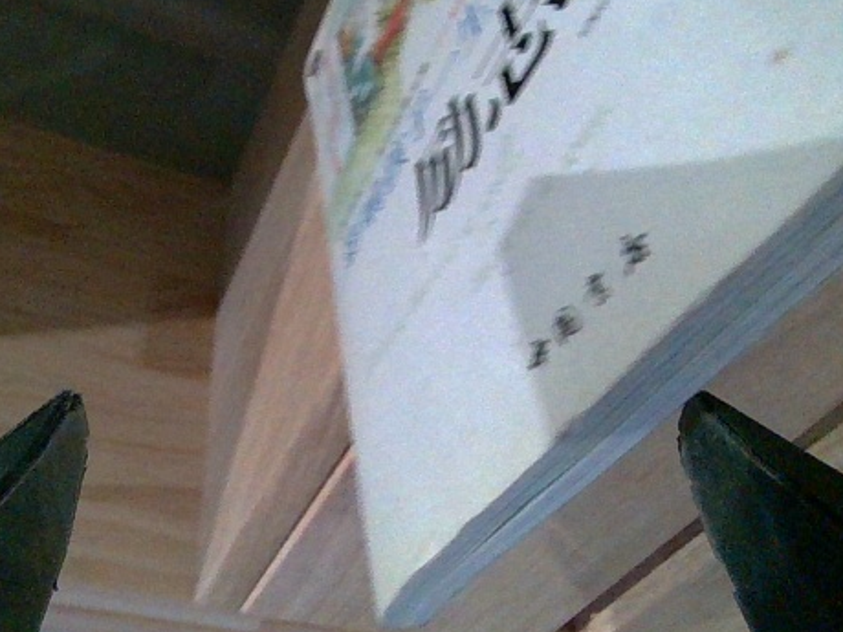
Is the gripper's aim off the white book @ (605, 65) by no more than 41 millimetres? no
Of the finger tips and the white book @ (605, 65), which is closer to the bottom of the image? The finger tips are closer to the bottom edge than the white book @ (605, 65).
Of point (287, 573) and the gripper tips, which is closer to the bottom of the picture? Point (287, 573) is closer to the bottom edge than the gripper tips.
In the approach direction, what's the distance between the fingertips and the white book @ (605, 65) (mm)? 23 millimetres ahead.
